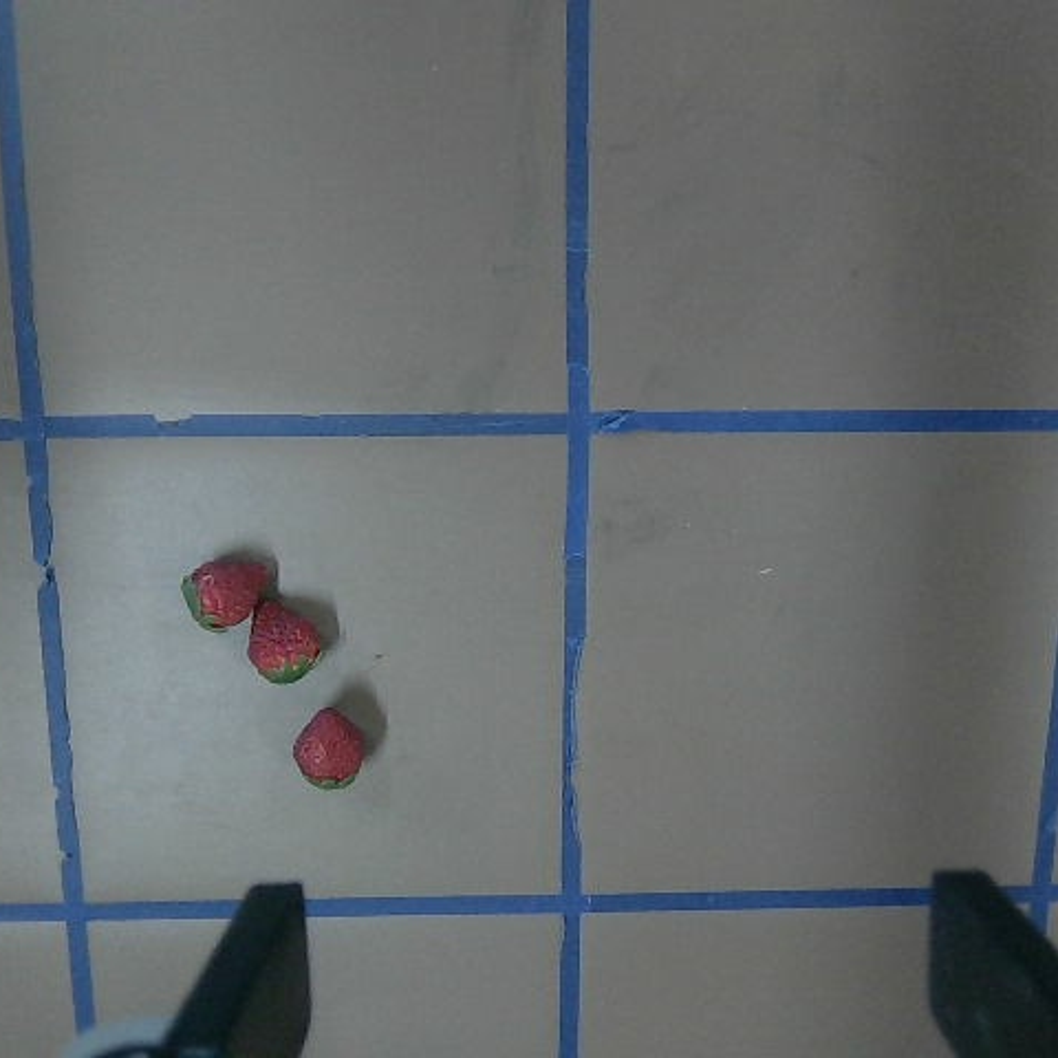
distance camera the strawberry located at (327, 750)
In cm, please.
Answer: 45.9
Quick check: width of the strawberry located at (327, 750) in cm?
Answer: 3.0
